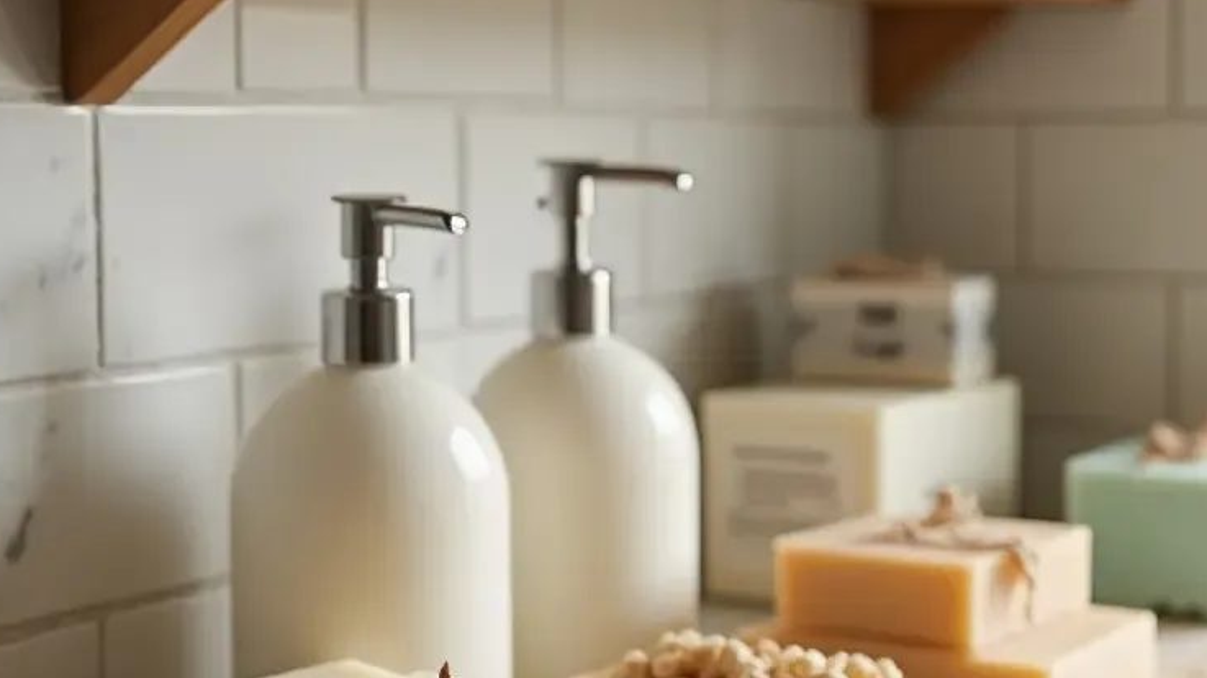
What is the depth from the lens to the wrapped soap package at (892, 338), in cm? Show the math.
Edge pixels: (789, 330), (991, 330)
Real span parallel to the image plane ≈ 14.1 cm
Apparent span = 991 - 789 = 202 px
Focal length ≈ 2250 px
Distance = focal length × real span / apparent span = 2250 × 14.1 / 202 = 157.1 cm
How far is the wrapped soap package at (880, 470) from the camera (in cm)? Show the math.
Edge pixels: (702, 486), (1019, 486)
Real span parallel to the image plane ≈ 20.8 cm
Apparent span = 1019 - 702 = 317 px
Distance = focal length × real span / apparent span = 2250 × 20.8 / 317 = 147.6 cm
